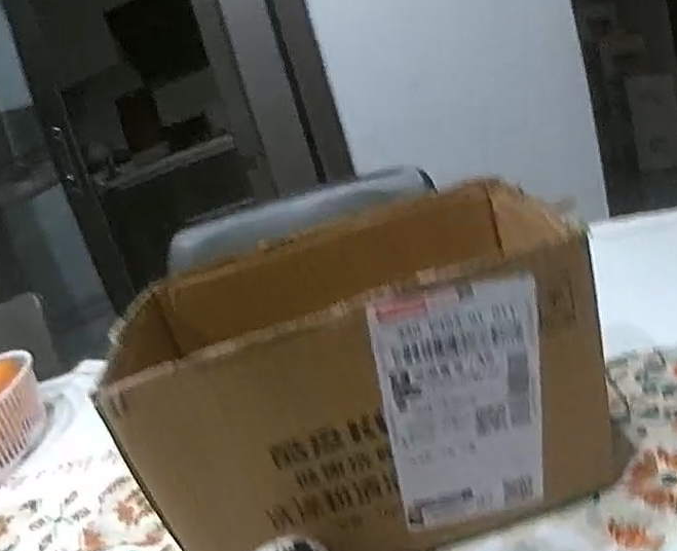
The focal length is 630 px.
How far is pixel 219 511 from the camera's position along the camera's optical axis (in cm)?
28.5

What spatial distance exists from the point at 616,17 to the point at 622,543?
373.4 centimetres

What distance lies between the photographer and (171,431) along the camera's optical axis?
0.269 metres

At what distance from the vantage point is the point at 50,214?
5.660 ft

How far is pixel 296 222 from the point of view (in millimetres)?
782

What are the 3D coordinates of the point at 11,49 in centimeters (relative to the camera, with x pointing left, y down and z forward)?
(92.9, -68.2, 155.7)

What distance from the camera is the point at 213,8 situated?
64.13 inches

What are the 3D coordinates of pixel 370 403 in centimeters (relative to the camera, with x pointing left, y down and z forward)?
(-1.4, 5.6, 27.3)

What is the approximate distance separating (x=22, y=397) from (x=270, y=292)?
0.386 m

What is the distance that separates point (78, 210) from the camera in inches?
65.95

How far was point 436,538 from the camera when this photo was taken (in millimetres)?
303

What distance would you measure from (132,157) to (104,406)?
3.823m

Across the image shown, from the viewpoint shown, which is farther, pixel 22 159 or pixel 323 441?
pixel 22 159

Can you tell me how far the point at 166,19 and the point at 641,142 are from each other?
273.9 centimetres

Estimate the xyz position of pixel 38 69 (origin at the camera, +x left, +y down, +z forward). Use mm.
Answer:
(824, -599, 1546)

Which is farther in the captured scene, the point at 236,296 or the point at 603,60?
the point at 603,60

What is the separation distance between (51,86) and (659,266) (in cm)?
157.5

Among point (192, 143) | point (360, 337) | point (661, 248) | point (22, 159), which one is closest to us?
point (360, 337)

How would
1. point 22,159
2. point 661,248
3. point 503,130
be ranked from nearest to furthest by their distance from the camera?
point 661,248 < point 503,130 < point 22,159

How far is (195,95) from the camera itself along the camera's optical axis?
3.685 meters

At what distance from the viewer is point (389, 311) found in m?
0.260

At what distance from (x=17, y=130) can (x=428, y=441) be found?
1749 millimetres

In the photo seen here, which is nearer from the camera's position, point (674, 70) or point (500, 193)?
point (500, 193)
